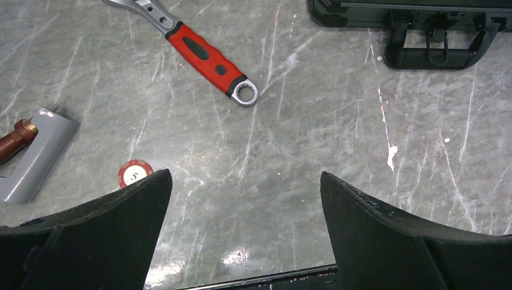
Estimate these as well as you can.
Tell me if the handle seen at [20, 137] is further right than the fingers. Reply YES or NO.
NO
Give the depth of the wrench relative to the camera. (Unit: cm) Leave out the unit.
31.2
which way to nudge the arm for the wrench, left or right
left
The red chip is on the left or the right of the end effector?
left
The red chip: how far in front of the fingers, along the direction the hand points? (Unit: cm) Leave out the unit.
9.1
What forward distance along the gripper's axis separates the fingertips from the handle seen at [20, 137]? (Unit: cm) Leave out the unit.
10.0
